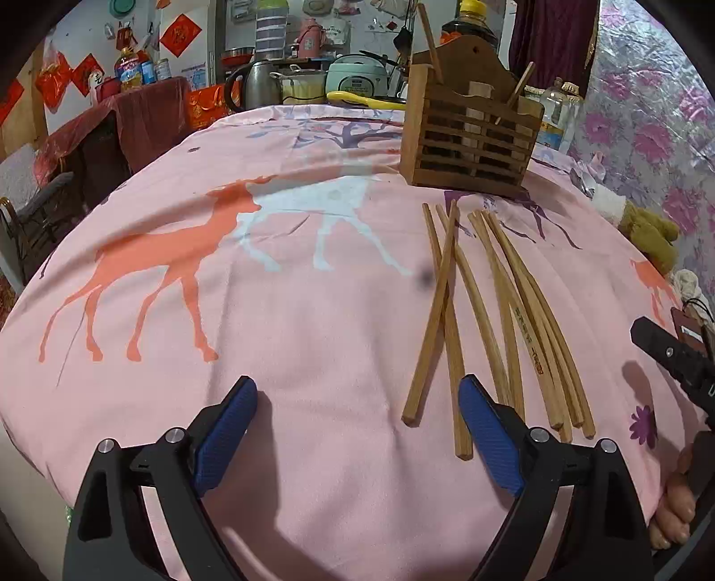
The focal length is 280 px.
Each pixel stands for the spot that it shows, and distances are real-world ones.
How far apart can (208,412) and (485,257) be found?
0.688 feet

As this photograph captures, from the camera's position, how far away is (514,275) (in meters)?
0.189

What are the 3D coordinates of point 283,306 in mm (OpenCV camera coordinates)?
(-42, 1, 150)

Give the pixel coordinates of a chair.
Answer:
[31, 215]

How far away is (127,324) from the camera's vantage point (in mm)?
128

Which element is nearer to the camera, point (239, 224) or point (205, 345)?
point (205, 345)

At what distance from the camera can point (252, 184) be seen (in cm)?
23.2

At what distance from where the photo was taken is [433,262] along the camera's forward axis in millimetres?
188

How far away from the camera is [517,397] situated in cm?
12.1

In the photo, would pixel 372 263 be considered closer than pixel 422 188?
Yes

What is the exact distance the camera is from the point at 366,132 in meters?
0.415

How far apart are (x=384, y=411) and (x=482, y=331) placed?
0.077 meters

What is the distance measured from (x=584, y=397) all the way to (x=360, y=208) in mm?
225

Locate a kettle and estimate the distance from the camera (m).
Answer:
[257, 90], 0.701 m

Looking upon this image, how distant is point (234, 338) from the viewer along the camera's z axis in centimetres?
13.3

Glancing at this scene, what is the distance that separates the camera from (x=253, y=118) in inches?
19.24

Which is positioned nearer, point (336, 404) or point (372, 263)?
point (336, 404)

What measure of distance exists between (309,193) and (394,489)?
0.242 m

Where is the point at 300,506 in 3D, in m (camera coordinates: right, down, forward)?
(-0.023, 0.078, 0.083)

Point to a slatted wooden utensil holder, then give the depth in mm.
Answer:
(469,134), 228 mm
